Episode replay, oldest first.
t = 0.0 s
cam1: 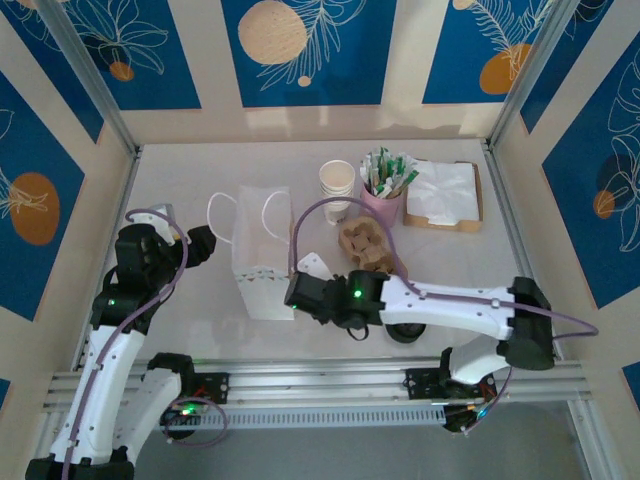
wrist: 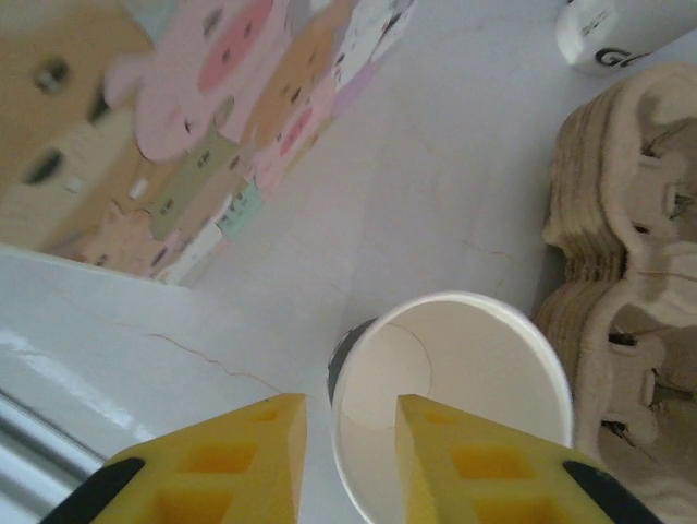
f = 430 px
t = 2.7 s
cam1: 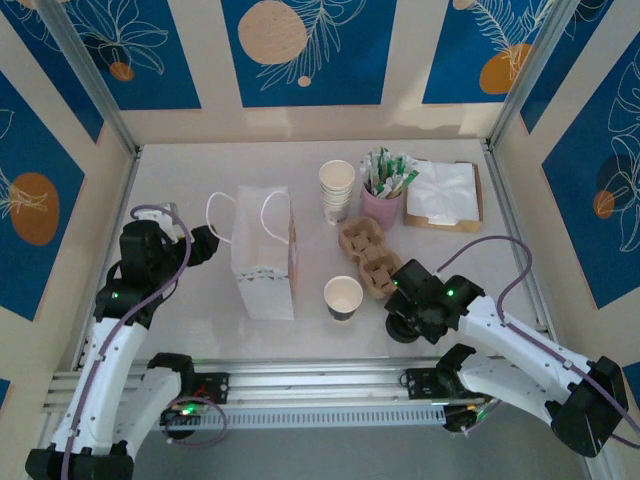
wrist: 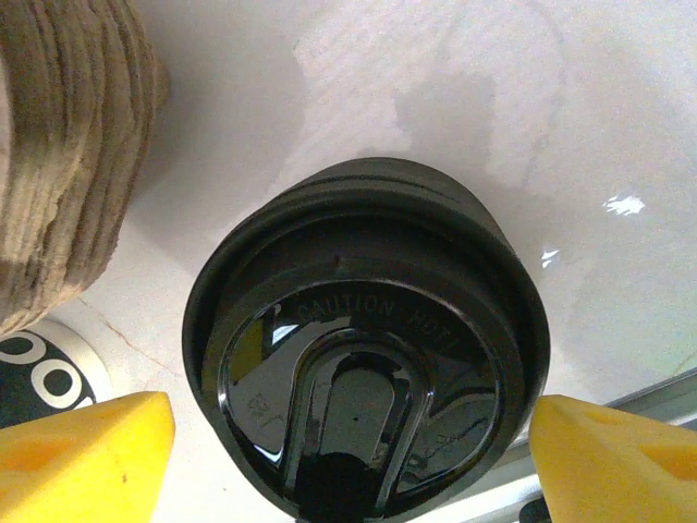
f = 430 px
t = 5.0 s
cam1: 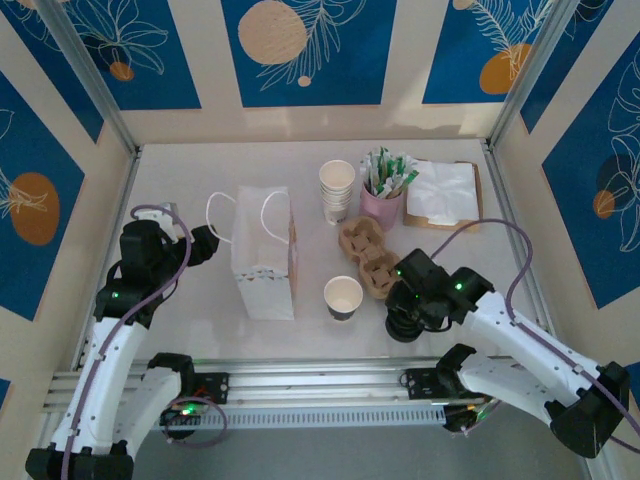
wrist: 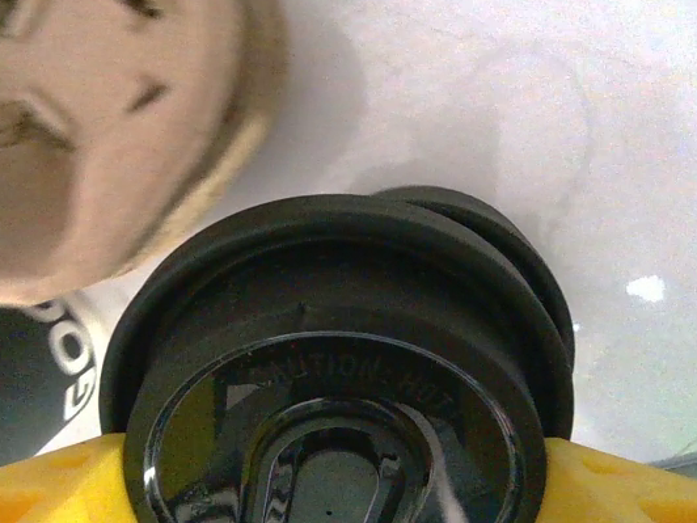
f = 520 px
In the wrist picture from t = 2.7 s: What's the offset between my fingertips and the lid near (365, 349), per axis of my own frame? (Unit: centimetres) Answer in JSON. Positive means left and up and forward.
{"left_cm": -0.2, "up_cm": 1.8, "forward_cm": 0.0}
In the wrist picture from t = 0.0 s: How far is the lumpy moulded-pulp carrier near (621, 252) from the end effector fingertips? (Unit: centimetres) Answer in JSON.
{"answer_cm": 17.5}
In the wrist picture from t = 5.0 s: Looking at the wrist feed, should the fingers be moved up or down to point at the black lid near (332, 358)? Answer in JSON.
{"answer": "up"}
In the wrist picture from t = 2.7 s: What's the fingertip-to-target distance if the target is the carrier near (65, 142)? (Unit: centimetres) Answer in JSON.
{"answer_cm": 8.0}
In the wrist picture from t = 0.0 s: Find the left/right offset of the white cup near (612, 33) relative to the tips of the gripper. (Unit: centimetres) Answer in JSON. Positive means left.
{"left_cm": -16.2}
